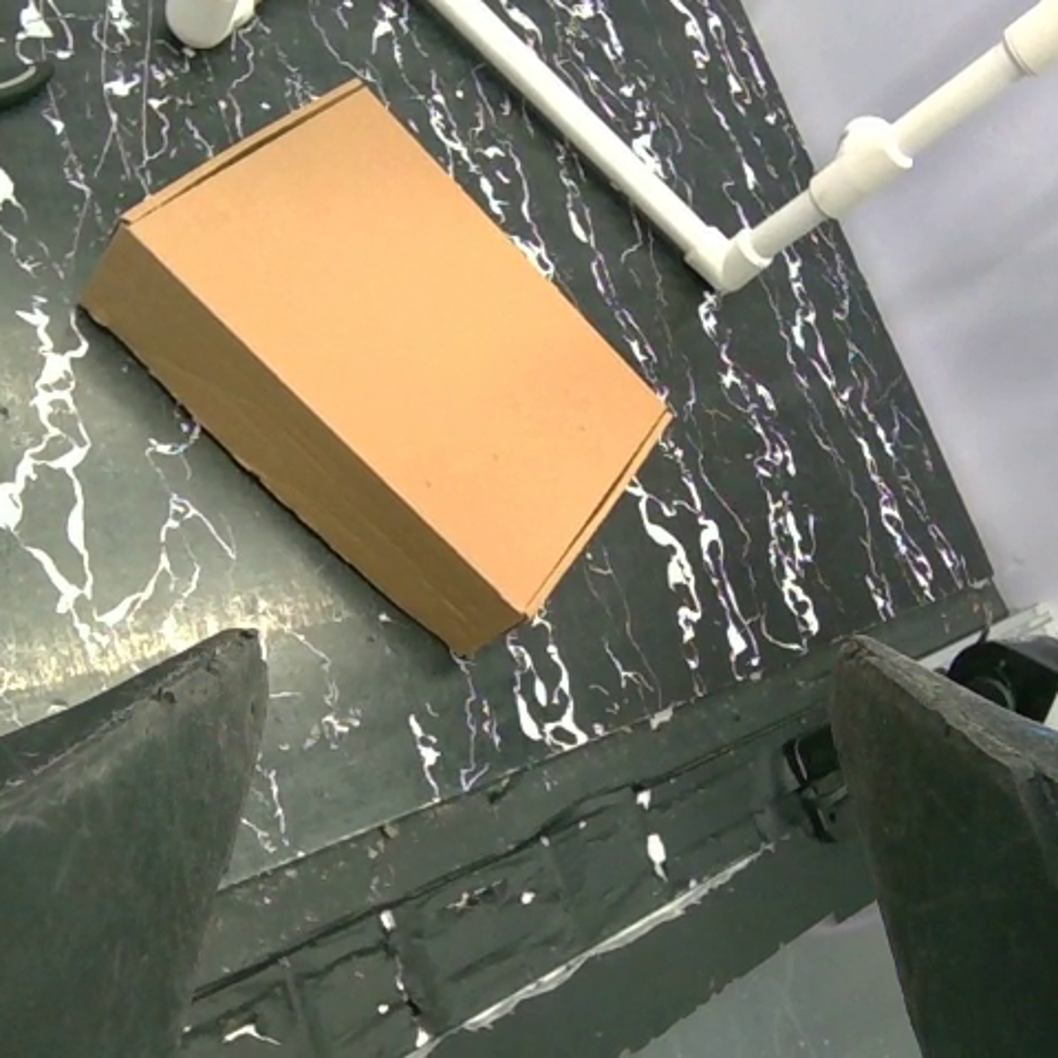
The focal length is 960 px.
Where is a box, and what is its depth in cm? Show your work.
Pixel: (314, 287)
Edges: (198, 171), (580, 552)
Apparent size = √((580 - 198)² + (552 - 171)²) = 540 px
Real size ≈ 26.2 cm
Depth = focal length × real size / apparent size = 960 × 26.2 / 540 = 46.6 cm
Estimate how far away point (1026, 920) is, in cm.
8.9
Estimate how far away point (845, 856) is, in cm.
62.4
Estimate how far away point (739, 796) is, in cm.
59.5
